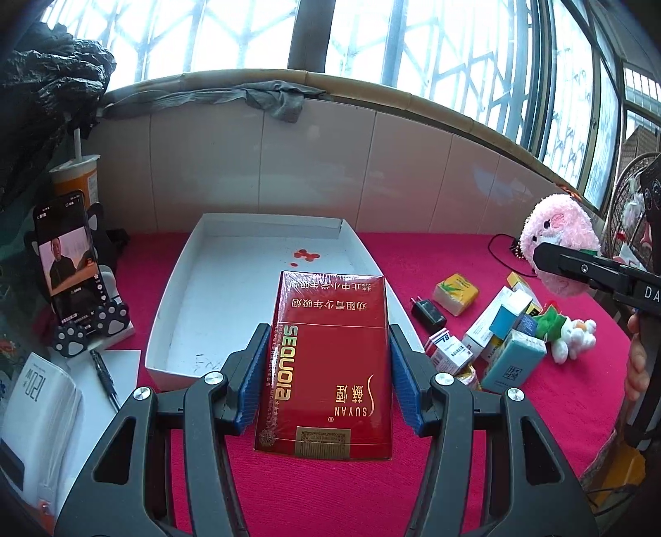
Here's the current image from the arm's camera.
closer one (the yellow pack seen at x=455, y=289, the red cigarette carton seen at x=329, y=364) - The red cigarette carton.
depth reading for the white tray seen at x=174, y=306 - 24.6 cm.
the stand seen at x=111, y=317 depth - 19.0 cm.
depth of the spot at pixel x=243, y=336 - 25.2 cm.
